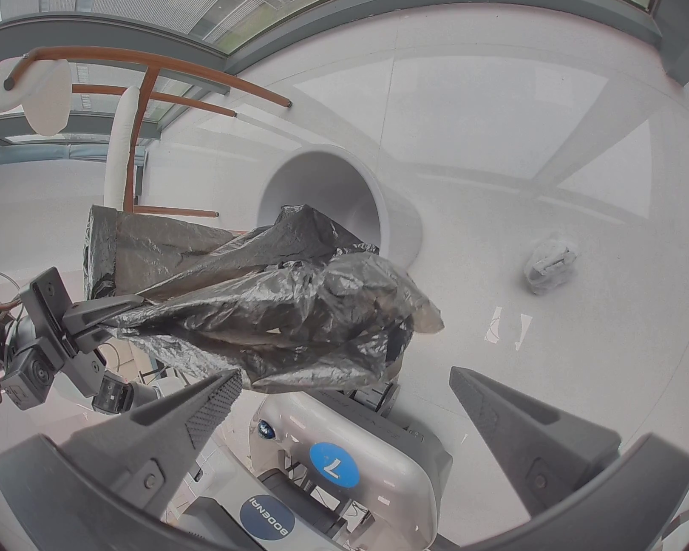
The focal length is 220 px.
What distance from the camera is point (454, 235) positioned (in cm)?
37.7

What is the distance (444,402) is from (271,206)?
52.4 cm

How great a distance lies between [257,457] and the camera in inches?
19.25

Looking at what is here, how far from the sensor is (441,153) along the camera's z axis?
0.358m

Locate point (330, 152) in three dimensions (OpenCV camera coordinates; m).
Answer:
(-0.017, -0.142, 0.234)

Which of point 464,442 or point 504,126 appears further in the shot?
point 464,442

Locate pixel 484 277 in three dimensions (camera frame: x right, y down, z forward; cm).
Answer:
(25.1, 0.5, 35.7)

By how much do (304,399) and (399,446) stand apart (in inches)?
6.81

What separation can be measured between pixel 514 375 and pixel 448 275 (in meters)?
0.242

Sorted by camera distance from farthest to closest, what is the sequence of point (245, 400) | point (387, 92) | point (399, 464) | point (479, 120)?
1. point (245, 400)
2. point (387, 92)
3. point (479, 120)
4. point (399, 464)

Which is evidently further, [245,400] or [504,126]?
[245,400]

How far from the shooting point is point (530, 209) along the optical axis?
0.960 ft

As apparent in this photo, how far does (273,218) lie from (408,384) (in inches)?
17.79

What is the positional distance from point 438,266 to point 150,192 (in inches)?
96.42

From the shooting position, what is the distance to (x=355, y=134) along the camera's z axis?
0.447 m

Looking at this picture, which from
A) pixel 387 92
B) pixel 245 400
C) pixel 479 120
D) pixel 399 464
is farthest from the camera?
pixel 245 400

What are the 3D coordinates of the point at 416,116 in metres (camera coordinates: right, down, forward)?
(0.145, -0.317, 0.367)

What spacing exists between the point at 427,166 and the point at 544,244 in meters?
0.253

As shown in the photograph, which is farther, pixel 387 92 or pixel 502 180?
pixel 387 92

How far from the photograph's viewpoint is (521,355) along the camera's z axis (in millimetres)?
331

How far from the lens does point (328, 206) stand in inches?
15.29

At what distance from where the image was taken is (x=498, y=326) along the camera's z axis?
352mm

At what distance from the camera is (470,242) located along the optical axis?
1.187 feet
